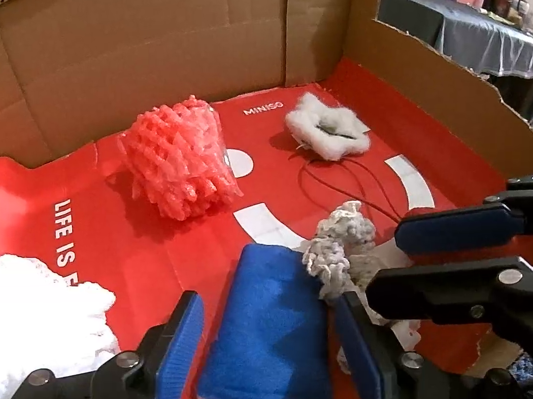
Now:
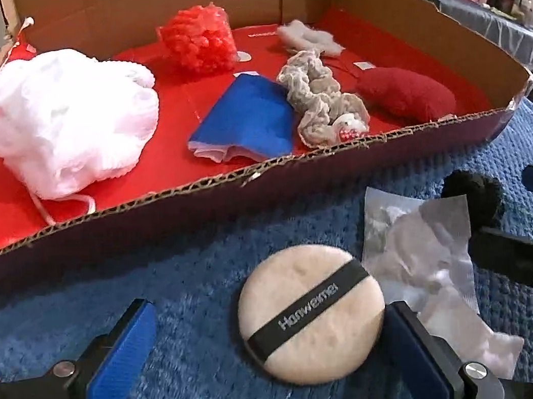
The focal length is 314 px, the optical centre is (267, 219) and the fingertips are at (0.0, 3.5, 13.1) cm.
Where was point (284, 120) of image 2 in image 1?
[319, 338]
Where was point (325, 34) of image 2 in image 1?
[346, 112]
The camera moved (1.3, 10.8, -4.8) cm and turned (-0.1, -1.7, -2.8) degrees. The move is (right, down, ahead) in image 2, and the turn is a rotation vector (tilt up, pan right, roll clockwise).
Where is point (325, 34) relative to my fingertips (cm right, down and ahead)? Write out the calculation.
Match in image 1: (346, 112)
Lens distortion: too large to triangulate
Depth ≈ 27.2 cm
Right of the camera ≈ 5.8 cm
Down from the camera ≈ -18.6 cm
Offset = (right, down, depth) - fingertips = (5.8, -18.6, 27.2) - (0.0, 3.5, 13.1) = (5.8, -22.1, 14.1) cm
Between the fingers? no
